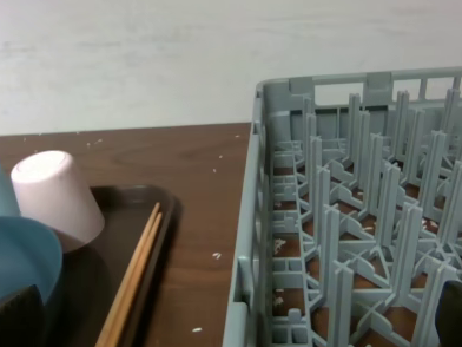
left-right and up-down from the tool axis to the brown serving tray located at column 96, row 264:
Left by 5.5 in / down by 6.0 in.
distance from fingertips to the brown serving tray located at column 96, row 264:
11.8 in.
